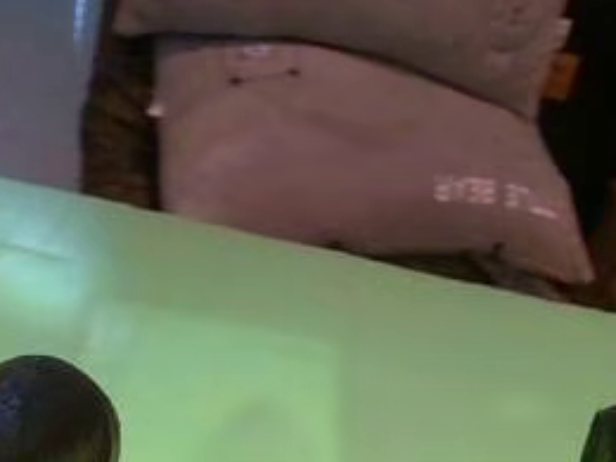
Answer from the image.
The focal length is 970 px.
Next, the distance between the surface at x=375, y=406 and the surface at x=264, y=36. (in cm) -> 48
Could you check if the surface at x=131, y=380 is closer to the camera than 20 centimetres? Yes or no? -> no
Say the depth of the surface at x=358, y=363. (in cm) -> 51
